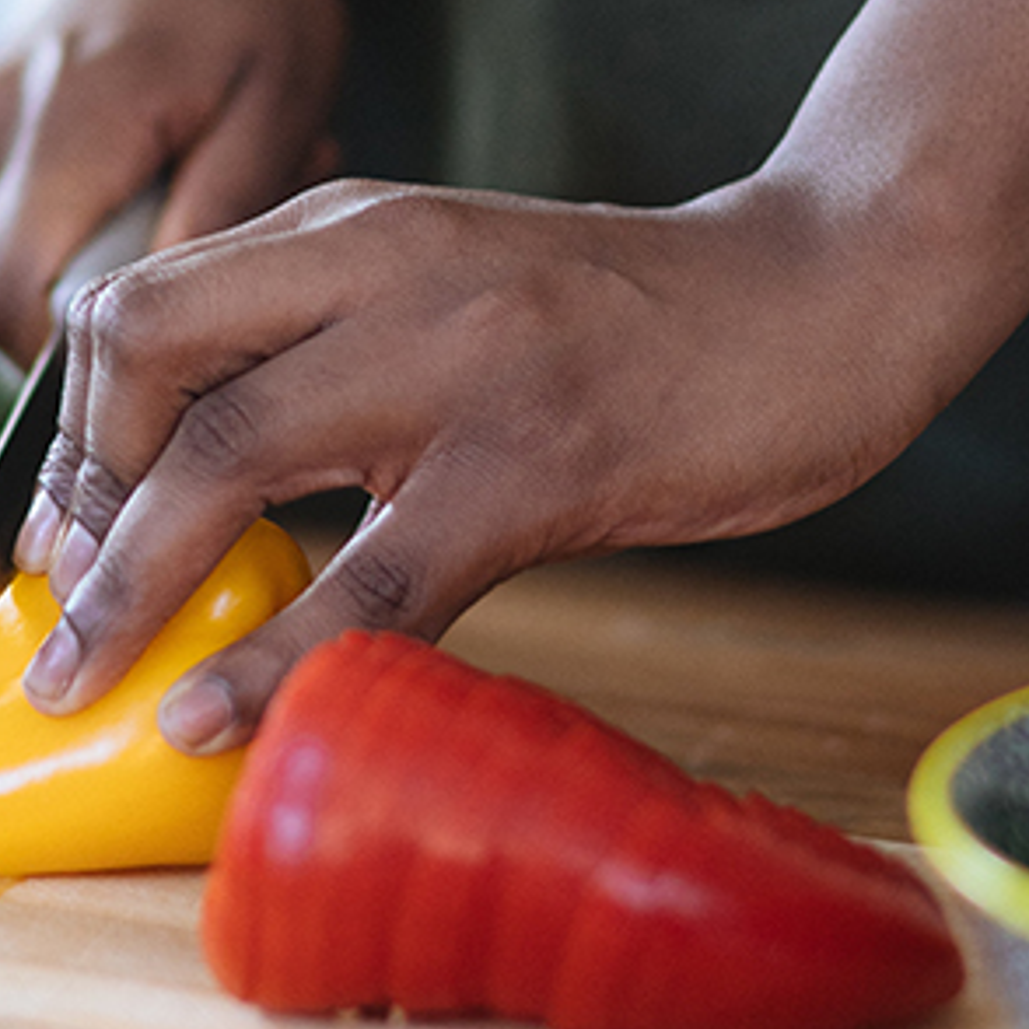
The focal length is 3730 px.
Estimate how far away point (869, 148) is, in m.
0.65
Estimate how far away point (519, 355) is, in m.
0.63
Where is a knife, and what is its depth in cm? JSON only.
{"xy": [33, 428], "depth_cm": 68.4}
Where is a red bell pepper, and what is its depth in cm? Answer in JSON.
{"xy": [540, 873], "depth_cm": 58.4}
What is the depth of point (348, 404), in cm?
62.7
